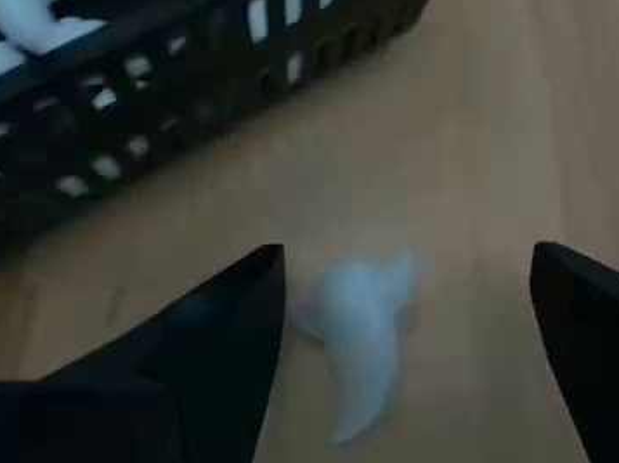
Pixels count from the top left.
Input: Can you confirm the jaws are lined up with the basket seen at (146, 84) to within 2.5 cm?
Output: no
